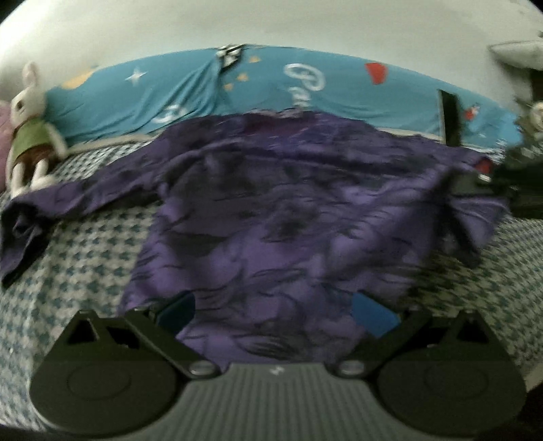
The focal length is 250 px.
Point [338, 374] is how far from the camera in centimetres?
5.9 centimetres
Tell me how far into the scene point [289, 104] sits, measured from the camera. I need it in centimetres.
48.8 centimetres
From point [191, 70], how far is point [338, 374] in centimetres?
56.0 centimetres
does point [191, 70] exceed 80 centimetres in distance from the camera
no
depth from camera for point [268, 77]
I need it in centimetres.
45.6 centimetres
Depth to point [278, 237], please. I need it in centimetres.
25.2 centimetres
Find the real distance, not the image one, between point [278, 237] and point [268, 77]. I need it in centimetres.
38.8 centimetres
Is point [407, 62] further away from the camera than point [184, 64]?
yes
